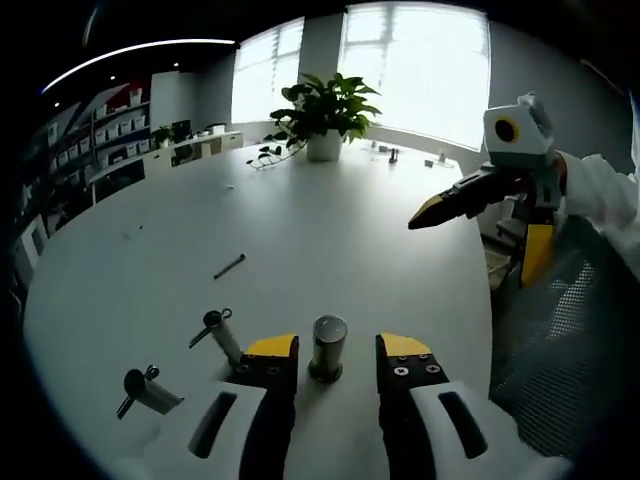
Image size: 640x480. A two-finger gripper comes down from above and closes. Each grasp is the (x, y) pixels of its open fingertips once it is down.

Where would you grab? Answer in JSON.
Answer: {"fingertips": [[295, 381], [353, 323]]}

